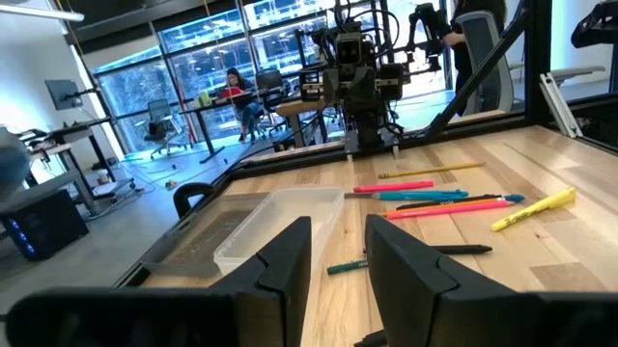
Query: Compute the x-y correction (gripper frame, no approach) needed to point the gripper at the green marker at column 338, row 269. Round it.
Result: right: 2 centimeters, down: 18 centimeters
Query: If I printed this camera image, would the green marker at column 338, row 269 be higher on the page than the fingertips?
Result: no
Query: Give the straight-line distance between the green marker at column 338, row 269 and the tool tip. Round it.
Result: 28 centimeters
